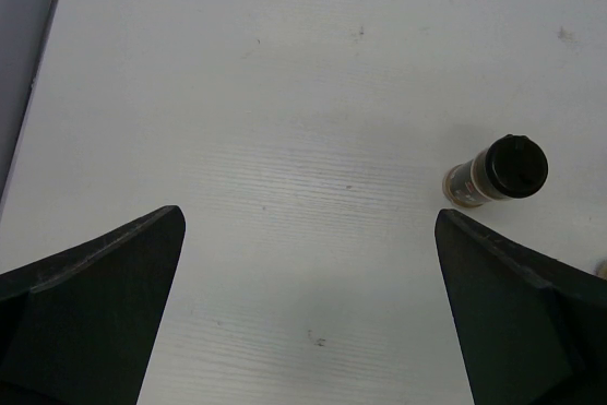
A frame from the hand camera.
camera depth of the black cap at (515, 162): 27.0 cm
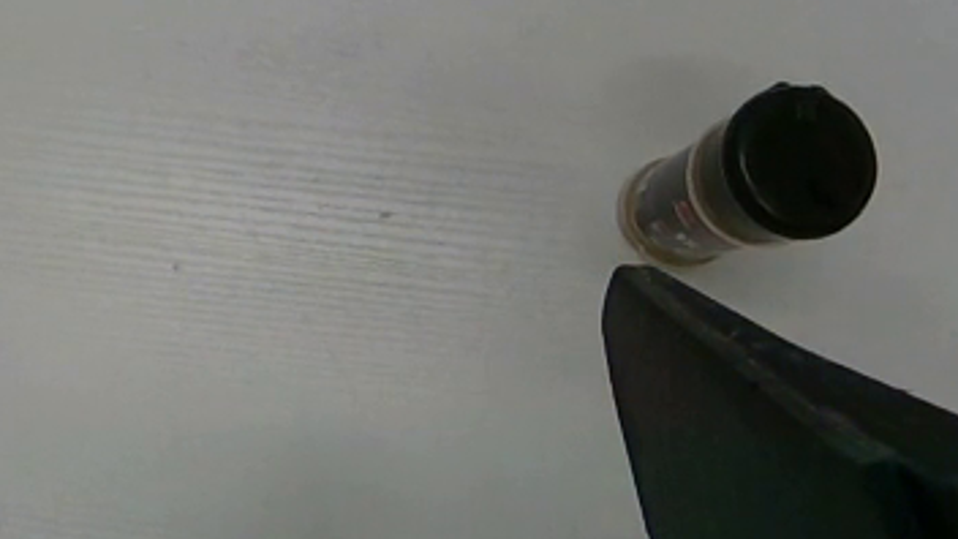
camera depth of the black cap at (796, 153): 27.3 cm
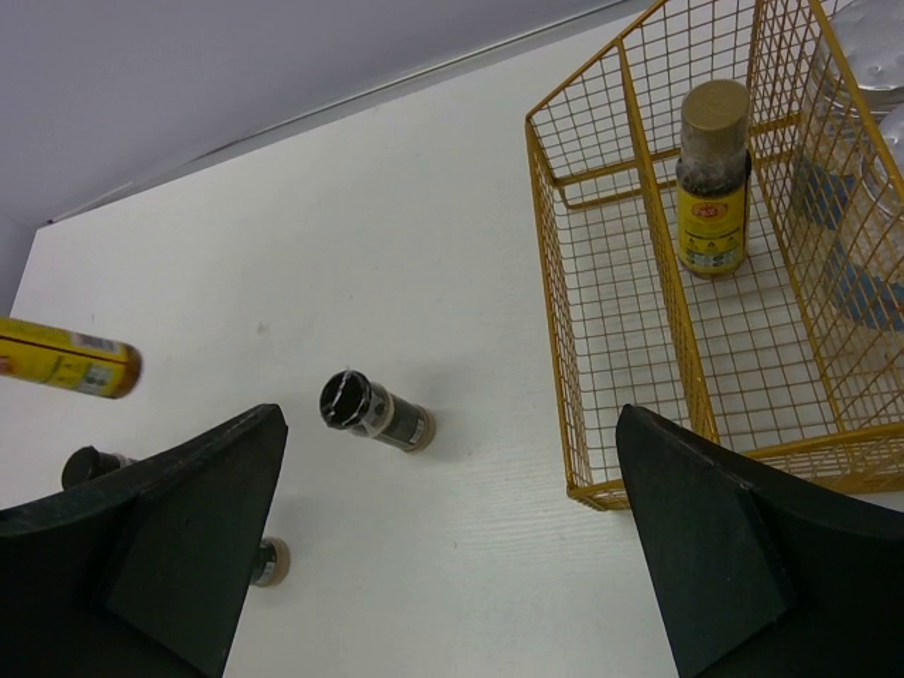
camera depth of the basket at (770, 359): 36.6 cm
